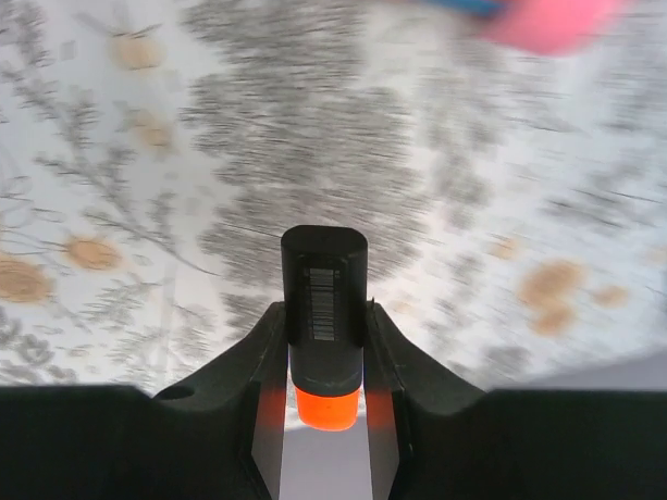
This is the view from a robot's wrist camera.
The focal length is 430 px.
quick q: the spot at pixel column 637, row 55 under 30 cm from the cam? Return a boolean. True
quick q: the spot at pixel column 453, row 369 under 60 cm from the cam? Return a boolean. True
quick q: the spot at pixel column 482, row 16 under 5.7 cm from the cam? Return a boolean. False
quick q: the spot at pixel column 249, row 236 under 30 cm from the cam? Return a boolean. True
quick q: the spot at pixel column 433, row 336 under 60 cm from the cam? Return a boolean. True
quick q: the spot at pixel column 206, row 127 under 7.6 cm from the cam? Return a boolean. False
